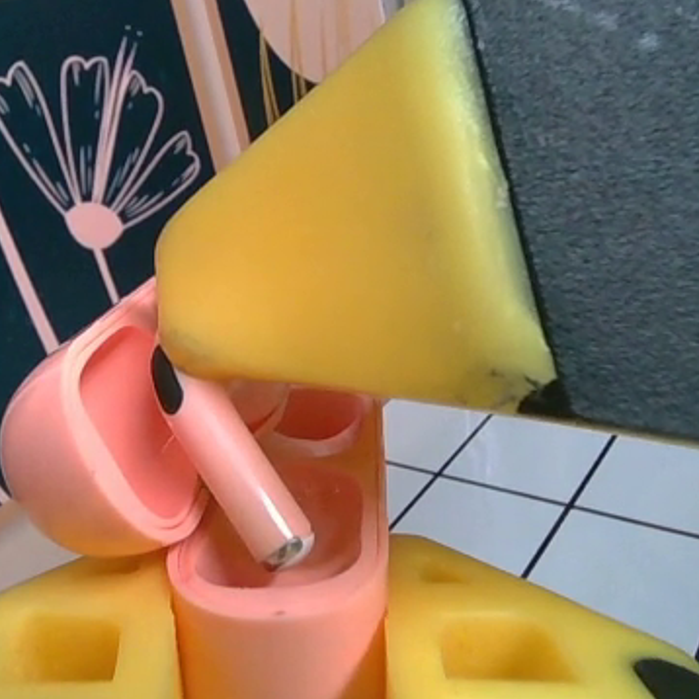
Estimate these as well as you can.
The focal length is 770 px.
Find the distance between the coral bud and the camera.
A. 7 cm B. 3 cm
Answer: A. 7 cm
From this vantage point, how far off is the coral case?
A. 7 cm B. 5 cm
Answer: A. 7 cm
